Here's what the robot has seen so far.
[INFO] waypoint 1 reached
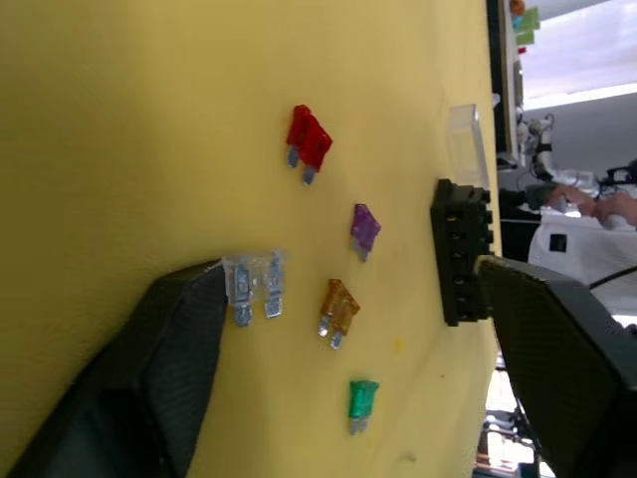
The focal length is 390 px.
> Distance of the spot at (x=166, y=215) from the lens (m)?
0.077 meters
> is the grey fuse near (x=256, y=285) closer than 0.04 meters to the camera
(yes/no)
no
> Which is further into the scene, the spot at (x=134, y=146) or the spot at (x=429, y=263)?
the spot at (x=429, y=263)
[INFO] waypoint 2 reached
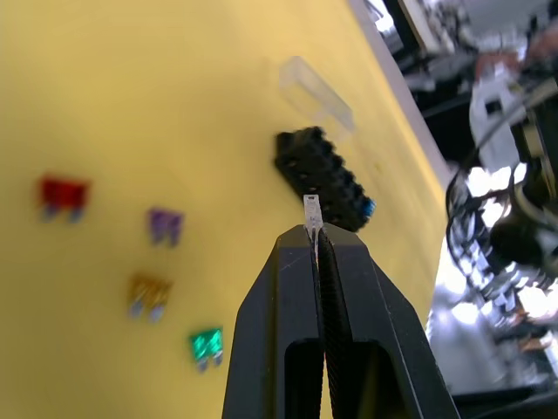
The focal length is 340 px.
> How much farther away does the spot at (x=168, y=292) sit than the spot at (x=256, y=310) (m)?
0.095 meters
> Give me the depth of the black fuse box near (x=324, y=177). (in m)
0.268 meters
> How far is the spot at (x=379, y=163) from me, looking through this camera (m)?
0.429 meters
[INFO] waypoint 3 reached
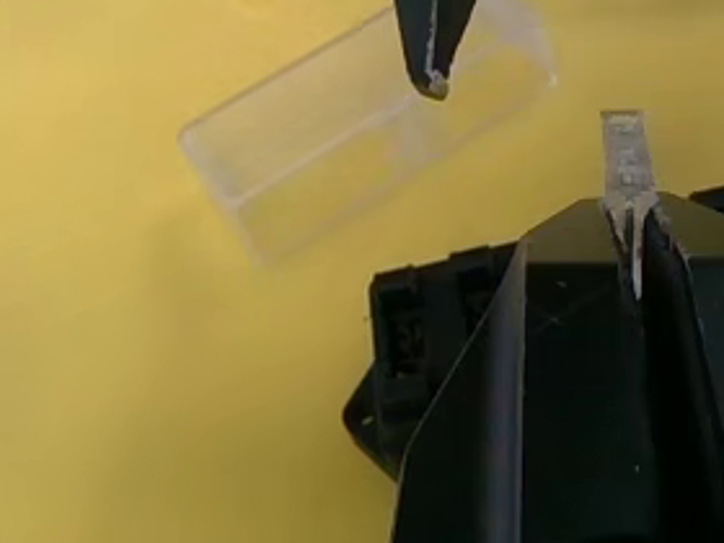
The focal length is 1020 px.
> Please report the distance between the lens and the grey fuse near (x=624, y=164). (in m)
0.096 meters
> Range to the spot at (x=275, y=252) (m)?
0.240 meters
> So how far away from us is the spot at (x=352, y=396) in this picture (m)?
0.206 meters
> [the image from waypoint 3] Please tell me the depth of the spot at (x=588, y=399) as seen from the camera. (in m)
0.065 meters
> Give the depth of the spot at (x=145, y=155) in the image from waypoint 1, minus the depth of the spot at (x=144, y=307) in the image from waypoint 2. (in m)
-0.077 meters
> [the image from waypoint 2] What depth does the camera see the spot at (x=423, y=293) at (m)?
0.391 meters
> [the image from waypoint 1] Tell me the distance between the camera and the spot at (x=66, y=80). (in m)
0.061 meters
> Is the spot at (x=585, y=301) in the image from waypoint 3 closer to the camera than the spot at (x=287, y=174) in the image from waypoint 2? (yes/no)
yes
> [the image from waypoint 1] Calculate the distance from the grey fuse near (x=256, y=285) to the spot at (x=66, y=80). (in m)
0.058 meters
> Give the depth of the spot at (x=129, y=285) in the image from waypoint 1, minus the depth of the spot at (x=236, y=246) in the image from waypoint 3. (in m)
-0.177 meters
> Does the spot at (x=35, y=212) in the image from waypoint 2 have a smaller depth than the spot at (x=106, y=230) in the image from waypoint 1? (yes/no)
no
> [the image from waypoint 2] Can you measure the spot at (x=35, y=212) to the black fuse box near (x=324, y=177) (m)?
0.190 meters
